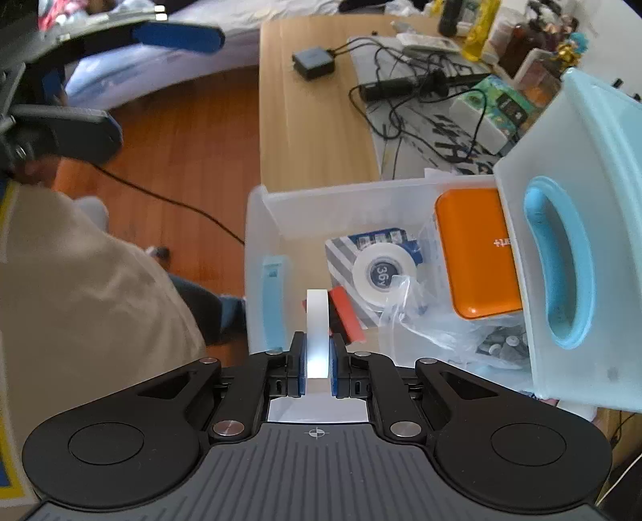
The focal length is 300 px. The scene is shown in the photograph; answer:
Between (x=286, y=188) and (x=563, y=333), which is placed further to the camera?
(x=286, y=188)

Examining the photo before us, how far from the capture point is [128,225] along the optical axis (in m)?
1.277

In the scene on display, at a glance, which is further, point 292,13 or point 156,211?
point 156,211

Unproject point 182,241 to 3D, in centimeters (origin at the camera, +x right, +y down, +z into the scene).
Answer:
(-59.9, -12.1, 123.1)

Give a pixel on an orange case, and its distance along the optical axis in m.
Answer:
(477,249), 0.176 m

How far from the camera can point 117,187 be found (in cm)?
132.9

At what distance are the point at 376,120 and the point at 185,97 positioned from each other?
148.2 centimetres

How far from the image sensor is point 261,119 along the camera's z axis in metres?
0.420

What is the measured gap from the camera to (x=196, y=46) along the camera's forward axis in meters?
0.124

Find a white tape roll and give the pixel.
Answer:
(317, 321)

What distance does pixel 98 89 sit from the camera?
992 millimetres

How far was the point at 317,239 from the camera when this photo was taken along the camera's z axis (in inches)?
10.15

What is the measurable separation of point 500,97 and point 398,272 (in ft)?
1.201

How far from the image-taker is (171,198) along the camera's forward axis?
4.121 feet

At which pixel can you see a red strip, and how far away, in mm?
(346, 316), 240 mm

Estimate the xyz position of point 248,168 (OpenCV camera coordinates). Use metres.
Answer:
(-0.306, -0.438, 1.247)

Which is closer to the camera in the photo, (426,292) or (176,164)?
(426,292)

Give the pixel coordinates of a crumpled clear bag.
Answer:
[432, 321]

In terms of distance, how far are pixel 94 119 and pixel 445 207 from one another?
198 millimetres

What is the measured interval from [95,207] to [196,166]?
2.057ft

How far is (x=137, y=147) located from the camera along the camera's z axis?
4.395ft
